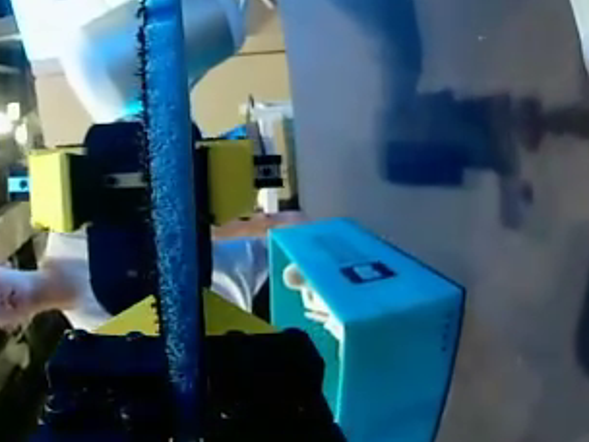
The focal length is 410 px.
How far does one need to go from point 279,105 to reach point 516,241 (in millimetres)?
1590

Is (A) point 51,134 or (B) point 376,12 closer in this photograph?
(B) point 376,12

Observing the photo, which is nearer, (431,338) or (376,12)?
(431,338)

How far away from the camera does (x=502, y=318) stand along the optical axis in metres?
0.349

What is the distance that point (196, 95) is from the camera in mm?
2173

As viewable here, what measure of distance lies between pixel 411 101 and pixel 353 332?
0.872 ft

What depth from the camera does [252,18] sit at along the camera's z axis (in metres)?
2.078

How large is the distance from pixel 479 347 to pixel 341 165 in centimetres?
42.3

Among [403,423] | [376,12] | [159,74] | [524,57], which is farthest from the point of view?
[376,12]

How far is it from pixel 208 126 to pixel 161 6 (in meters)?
2.297

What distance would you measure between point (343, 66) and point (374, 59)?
0.115 metres

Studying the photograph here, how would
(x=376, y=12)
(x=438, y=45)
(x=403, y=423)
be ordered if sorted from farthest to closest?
(x=376, y=12) > (x=403, y=423) > (x=438, y=45)

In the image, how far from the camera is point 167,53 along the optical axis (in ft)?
0.215

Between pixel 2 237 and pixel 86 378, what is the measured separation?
5666 mm

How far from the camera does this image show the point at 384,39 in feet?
1.598

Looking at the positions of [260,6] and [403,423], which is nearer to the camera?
[403,423]

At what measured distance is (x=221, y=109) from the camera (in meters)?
2.242

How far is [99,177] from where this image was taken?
0.604ft

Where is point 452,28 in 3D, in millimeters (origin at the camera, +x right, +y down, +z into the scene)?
(165, -174, 351)

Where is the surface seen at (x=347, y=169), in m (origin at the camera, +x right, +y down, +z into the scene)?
(0.092, -0.084, 0.696)

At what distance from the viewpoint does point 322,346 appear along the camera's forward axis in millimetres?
793

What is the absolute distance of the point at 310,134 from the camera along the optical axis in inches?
33.99

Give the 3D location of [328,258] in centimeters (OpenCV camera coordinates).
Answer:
(4.6, 5.1, 54.8)
